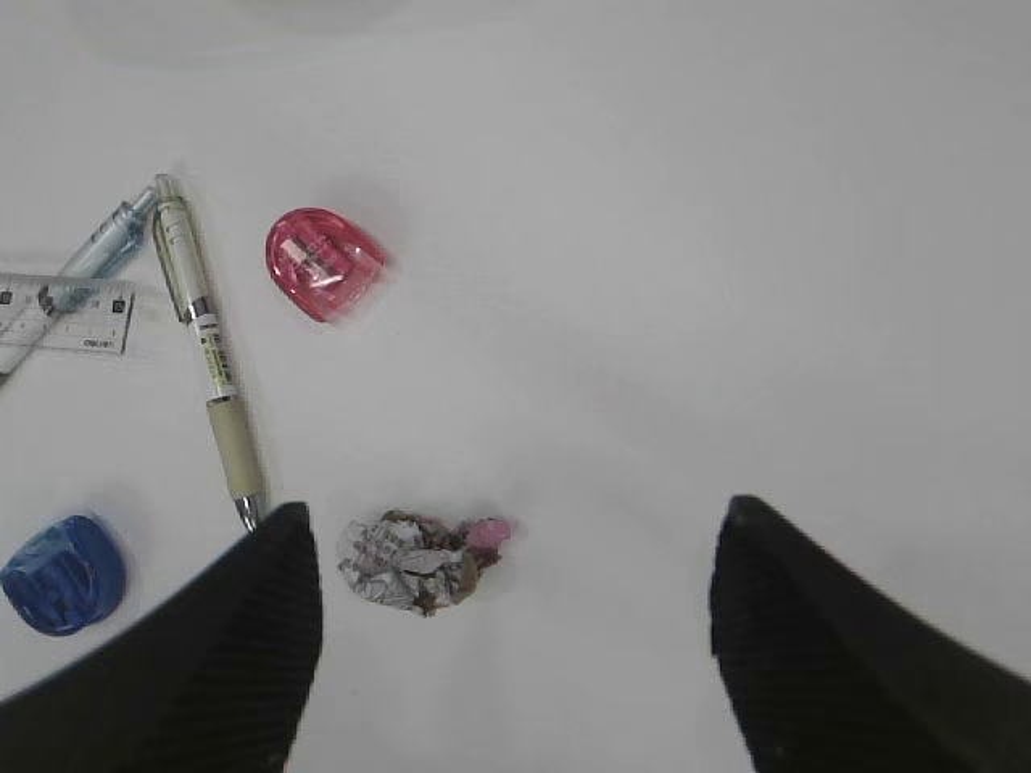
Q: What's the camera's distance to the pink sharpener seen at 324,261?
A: The pink sharpener seen at 324,261 is at a depth of 30.5 centimetres.
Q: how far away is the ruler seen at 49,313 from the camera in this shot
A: The estimated depth of the ruler seen at 49,313 from the camera is 31.8 centimetres.
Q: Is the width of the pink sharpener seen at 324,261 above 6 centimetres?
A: No
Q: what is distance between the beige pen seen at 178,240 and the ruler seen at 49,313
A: The real-world distance between the beige pen seen at 178,240 and the ruler seen at 49,313 is approximately 6.0 centimetres.
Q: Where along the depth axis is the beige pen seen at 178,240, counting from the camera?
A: The range from the camera to the beige pen seen at 178,240 is 31.5 centimetres.
